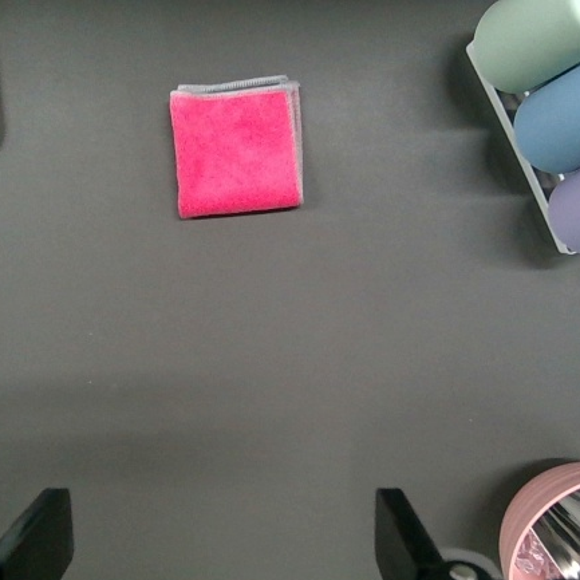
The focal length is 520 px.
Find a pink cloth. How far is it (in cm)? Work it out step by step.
Position in the image: (236, 130)
Endpoints: (233, 84), (243, 212)
Size in the image = sqrt((243 - 233)^2 + (212 - 84)^2) = 128 px
Physical size: about 12.1 cm
Depth = focal length * physical size / size in the image = 520 * 12.1 / 128 = 49.2 cm
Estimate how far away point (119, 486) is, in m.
0.578
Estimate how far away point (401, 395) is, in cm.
54.8
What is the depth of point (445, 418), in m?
0.551
